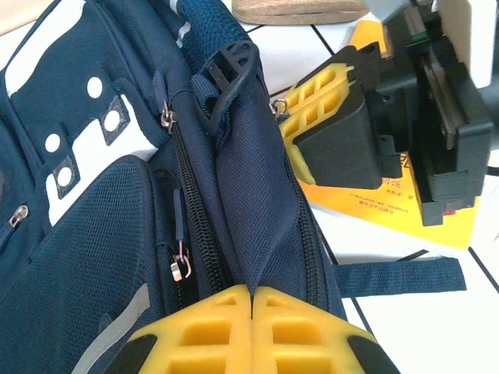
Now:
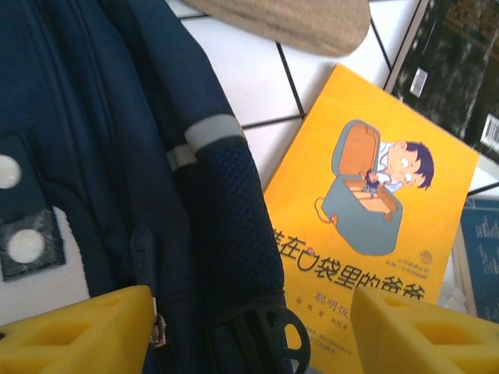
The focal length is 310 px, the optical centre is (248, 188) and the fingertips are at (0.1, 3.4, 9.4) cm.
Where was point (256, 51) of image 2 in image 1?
[297, 36]
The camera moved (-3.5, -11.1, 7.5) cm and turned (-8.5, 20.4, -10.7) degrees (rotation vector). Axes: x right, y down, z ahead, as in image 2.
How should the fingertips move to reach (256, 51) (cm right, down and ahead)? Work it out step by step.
Match in image 1: (297, 36)
Lens distortion: small
Without the rotation = (297, 36) rotated by (8.5, -20.4, 10.7) degrees = (220, -22)
Shift in y = -22 - 51 = -73 px
Pixels from centre = -22 - 188 = -210 px
Depth = (focal length * move down - pixels from centre * move ahead) / shift = (310 * (-11.1) - (-210) * 7.5) / (-73) = (-3441 - (-1575)) / (-73) = -1866 / (-73) = 25.6 cm
Right of the camera = (x - centre x) * depth / focal length = (256 - 248) * 25.6 / 310 = 0.7 cm
Down from the camera = (y - centre y) * depth / focal length = (51 - 188) * 25.6 / 310 = -11.3 cm
Offset = (right, down, depth) - fingertips = (0.7, -11.3, 25.6) - (0.1, 3.4, 9.4) = (0.6, -14.7, 16.2) cm
Between the fingers? no
